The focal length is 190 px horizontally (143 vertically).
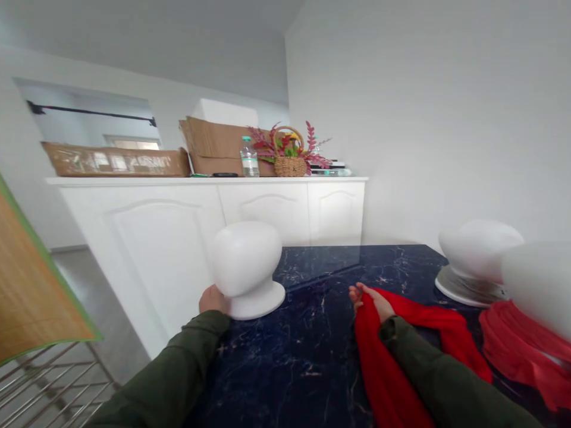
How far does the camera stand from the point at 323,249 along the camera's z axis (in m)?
0.857

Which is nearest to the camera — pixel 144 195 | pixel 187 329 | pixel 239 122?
pixel 187 329

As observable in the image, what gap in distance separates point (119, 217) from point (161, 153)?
1.092 ft

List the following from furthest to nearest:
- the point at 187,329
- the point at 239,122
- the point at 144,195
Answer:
the point at 239,122 > the point at 144,195 > the point at 187,329

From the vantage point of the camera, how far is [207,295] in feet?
1.647

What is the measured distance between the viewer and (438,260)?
640mm

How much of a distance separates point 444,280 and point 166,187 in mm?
1011

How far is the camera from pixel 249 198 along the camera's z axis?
0.882 metres

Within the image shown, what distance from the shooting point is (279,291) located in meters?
0.528

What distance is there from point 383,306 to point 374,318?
0.114 ft

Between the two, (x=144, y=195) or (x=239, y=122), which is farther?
(x=239, y=122)

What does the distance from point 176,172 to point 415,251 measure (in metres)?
1.051

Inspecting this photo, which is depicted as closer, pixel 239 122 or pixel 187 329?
pixel 187 329

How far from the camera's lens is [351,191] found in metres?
1.070

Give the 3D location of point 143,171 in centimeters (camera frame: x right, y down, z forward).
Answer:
(-46.2, -18.9, 77.4)

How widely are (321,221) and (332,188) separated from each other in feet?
0.834

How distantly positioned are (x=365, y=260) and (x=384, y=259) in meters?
0.080

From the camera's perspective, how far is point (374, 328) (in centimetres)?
30.4

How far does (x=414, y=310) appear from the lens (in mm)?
373

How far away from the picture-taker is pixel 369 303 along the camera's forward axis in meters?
0.349

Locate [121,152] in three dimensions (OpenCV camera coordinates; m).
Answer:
(-0.498, -0.256, 0.739)

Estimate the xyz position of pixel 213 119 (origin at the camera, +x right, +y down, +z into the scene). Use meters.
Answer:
(-0.274, -0.511, 0.871)
